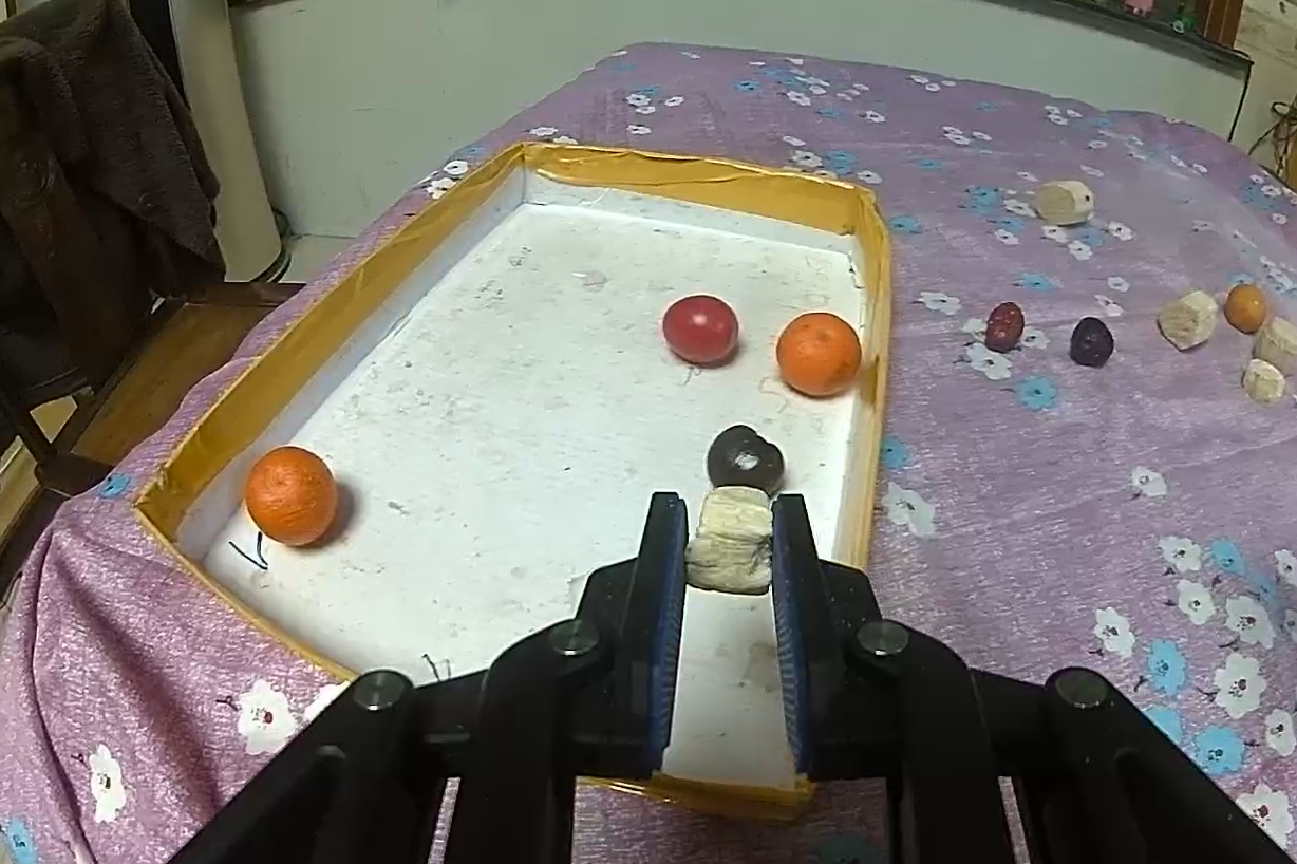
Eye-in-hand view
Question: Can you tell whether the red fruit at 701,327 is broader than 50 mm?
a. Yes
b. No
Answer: b.

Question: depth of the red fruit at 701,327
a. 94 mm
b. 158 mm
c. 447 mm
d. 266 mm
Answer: d.

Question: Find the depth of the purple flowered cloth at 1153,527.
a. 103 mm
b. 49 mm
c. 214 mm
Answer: c.

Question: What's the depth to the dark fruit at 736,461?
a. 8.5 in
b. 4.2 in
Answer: a.

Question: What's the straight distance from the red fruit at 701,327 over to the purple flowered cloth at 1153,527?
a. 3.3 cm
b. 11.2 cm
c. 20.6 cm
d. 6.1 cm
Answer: c.

